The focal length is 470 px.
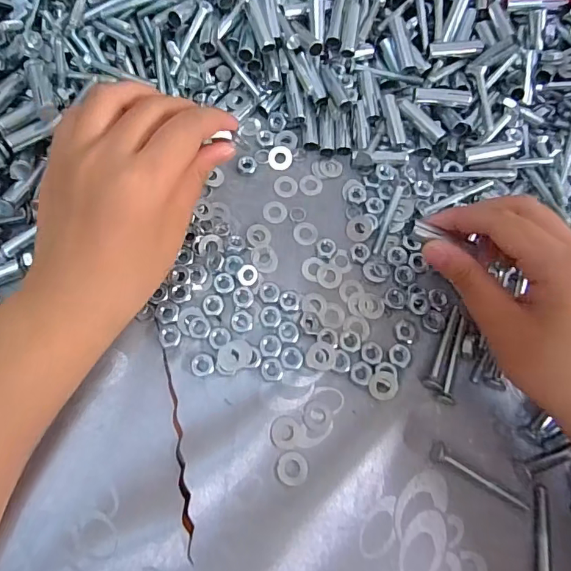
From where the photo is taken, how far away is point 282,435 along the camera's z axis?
27.5 cm

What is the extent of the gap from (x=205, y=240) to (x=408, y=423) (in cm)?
16.2

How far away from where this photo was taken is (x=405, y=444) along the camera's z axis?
0.28 metres

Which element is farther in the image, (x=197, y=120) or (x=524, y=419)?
(x=524, y=419)

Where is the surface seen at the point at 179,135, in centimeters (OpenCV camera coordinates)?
(-4.9, -7.0, 20.6)

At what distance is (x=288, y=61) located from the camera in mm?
320

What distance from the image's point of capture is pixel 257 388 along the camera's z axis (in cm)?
28.2

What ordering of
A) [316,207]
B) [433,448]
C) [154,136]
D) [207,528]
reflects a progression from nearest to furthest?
1. [154,136]
2. [207,528]
3. [433,448]
4. [316,207]

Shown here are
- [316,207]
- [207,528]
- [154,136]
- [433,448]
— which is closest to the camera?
[154,136]

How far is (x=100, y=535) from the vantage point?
0.818 feet

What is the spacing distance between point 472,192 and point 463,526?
0.646ft

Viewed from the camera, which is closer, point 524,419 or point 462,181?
point 524,419

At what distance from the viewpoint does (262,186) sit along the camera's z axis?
0.32 metres

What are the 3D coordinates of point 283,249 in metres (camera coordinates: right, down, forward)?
(-0.002, -0.026, 0.307)

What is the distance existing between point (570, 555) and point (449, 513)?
65mm

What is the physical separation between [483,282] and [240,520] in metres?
0.18

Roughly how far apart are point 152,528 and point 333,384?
4.76 inches

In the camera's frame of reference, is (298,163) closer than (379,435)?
No

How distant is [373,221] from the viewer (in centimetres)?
31.2

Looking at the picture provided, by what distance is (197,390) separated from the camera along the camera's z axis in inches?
10.86

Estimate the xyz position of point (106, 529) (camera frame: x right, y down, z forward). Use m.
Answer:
(-0.091, 0.120, 0.250)

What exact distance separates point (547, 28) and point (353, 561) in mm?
368

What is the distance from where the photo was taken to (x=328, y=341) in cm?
29.2
